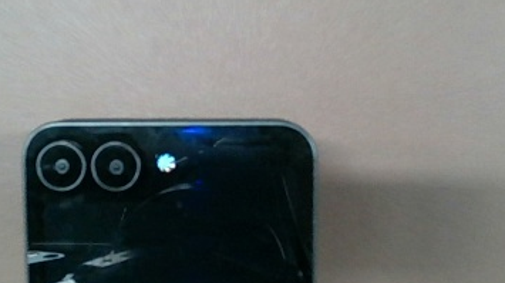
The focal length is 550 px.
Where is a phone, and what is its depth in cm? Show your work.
Pixel: (169, 229)
Endpoints: (29, 281), (312, 281)
Span in the image = 312 - 29 = 283 px
Actual span ≈ 7.1 cm
Depth = focal length * actual span / span in the image = 550 * 7.1 / 283 = 13.8 cm
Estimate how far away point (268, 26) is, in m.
0.18
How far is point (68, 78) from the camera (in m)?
0.19
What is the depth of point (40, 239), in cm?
13.7
